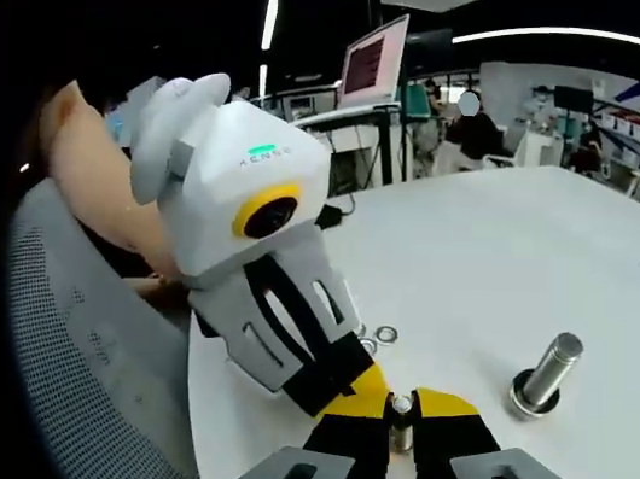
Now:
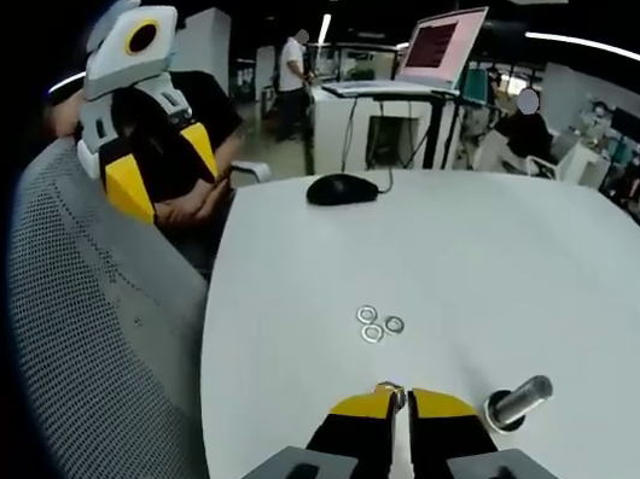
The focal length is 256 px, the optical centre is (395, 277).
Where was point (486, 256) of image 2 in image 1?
[465, 247]
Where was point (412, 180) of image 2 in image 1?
[375, 197]
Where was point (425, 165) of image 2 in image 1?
[385, 182]
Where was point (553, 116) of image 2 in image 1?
[498, 112]
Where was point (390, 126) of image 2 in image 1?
[344, 160]
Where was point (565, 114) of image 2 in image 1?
[509, 107]
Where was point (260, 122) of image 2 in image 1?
hidden
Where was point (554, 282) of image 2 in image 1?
[542, 255]
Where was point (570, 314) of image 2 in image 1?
[568, 279]
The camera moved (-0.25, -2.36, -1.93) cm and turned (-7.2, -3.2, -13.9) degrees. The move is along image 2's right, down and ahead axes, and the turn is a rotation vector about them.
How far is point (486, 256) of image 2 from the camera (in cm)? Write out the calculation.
Same point in image 1: (465, 247)
Lens distortion: small
With the camera's turn undone = (465, 247) rotated by (7.2, 3.2, 13.9) degrees = (491, 234)
Disparity in y = 234 - 256 = -22 px
Pixels from centre = 234 - 277 = -43 px
Depth = (focal length · move down - pixels from centre · move ahead) / disparity = (256 · (-2.36) - (-43) · (-1.93)) / (-22) = (-604.16 - 82.99) / (-22) = -687.15 / (-22) = 31.2 cm
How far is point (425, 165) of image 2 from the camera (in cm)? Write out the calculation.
Same point in image 1: (385, 182)
Lens distortion: too large to triangulate
Depth by eye ≈ 78.1 cm
